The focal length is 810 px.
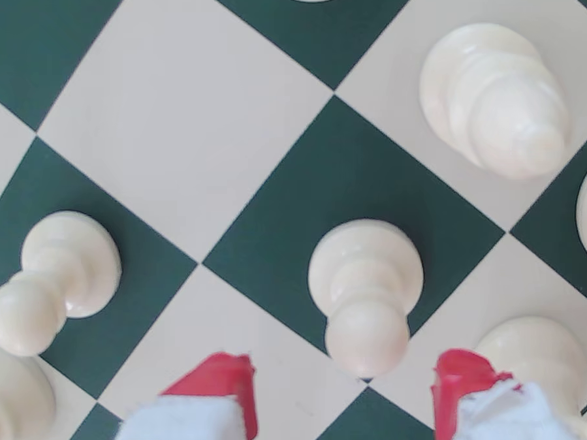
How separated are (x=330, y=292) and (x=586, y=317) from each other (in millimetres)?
46

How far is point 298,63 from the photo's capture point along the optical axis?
0.125 metres

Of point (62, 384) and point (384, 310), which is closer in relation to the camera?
point (384, 310)

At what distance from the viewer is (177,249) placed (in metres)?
0.137

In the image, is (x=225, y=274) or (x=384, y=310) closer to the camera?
(x=384, y=310)

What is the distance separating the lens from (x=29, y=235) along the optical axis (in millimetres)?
135

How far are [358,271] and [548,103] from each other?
47 millimetres

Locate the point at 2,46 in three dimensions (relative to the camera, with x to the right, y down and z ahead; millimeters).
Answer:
(-51, -30, 128)

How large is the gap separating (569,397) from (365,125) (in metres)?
0.058

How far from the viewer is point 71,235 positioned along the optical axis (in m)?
0.132

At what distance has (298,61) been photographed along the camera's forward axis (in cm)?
12.5

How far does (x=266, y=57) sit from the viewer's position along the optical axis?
125mm

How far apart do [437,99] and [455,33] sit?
1.1 cm

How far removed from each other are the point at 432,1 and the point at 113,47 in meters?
0.052

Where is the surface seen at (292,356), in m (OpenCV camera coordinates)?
(0.000, 0.024, 0.141)

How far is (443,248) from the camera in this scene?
0.133m

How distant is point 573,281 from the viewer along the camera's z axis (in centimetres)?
13.3

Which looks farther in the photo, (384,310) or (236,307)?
(236,307)

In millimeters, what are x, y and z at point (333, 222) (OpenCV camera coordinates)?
(7, 0, 133)

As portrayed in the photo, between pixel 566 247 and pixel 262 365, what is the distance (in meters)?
0.057

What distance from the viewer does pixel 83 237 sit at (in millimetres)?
132
